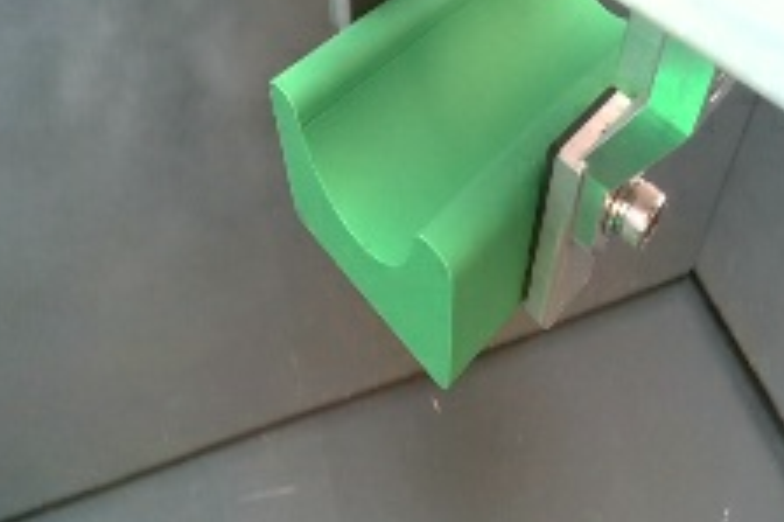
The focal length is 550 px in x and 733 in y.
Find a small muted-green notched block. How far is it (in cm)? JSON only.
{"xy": [418, 141], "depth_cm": 14.9}
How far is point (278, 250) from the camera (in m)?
0.286
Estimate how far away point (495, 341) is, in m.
0.325
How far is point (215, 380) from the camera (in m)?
0.287
